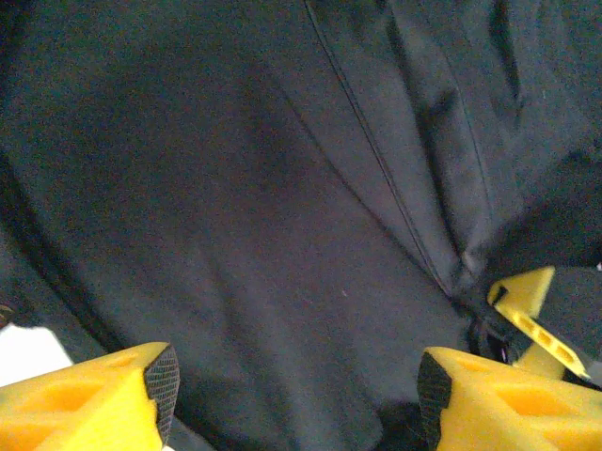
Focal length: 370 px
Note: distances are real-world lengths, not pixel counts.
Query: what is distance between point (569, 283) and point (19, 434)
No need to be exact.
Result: 25 cm
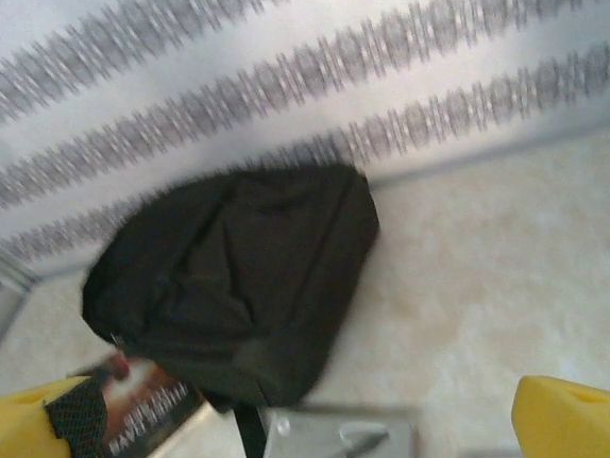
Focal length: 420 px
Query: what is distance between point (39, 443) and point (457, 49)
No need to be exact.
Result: 60 cm
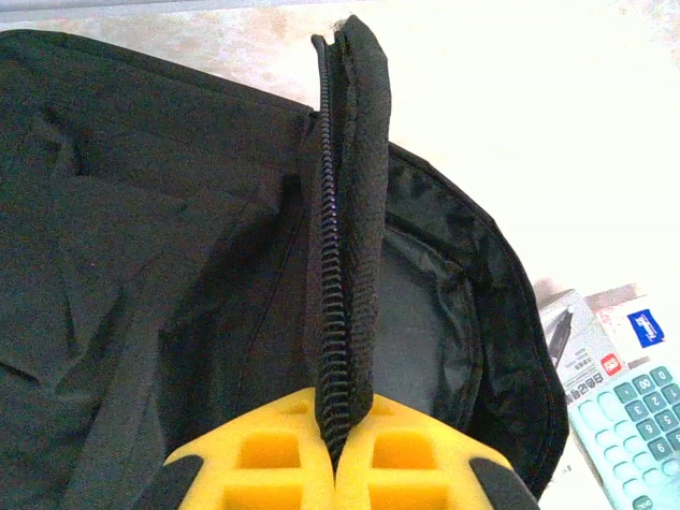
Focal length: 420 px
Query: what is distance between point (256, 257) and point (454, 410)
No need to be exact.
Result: 18 cm
